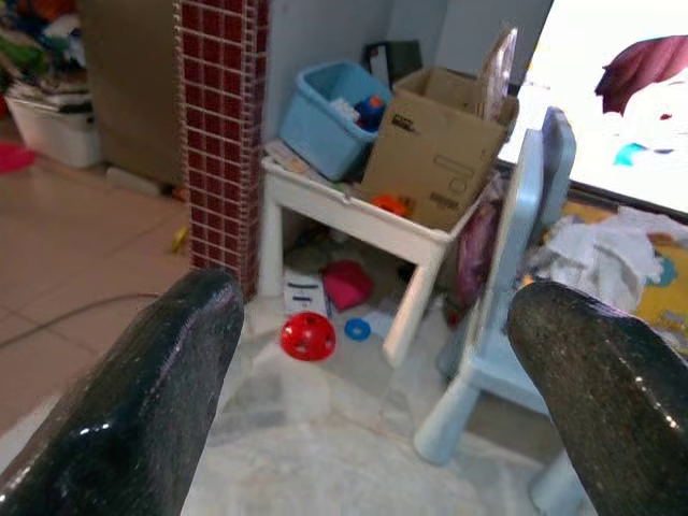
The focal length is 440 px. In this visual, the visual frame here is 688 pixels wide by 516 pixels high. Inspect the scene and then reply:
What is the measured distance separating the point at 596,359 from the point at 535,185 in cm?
61.0

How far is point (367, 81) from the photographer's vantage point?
4.034 ft

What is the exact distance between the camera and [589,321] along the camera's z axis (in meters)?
0.08

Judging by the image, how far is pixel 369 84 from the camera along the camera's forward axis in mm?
1229

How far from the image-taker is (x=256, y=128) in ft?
3.22

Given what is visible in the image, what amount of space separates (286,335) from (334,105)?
589 mm

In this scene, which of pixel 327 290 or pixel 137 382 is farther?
pixel 327 290

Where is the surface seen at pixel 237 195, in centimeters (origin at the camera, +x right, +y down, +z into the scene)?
(-26.3, -15.8, 104.4)

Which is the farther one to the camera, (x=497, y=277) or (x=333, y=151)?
(x=333, y=151)

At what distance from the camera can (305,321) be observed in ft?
3.75

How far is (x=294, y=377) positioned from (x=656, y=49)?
51.11 inches

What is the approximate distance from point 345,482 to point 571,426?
2.996 ft

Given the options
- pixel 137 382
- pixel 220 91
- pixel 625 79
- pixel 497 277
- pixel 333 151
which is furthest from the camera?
pixel 625 79

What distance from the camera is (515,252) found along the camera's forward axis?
0.65 meters

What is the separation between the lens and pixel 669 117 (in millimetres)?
1244

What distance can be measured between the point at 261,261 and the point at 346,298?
0.860ft

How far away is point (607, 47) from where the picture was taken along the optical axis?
121.8 centimetres

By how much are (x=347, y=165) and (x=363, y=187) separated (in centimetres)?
7.3

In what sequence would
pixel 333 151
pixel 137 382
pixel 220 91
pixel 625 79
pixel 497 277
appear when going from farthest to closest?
pixel 625 79 → pixel 333 151 → pixel 220 91 → pixel 497 277 → pixel 137 382

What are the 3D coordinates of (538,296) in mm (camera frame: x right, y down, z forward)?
(40, 7, 92)

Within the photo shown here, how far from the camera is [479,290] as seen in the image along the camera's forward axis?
3.317ft

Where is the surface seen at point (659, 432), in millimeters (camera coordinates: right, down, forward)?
(44, 24, 61)

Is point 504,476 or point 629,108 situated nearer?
point 504,476
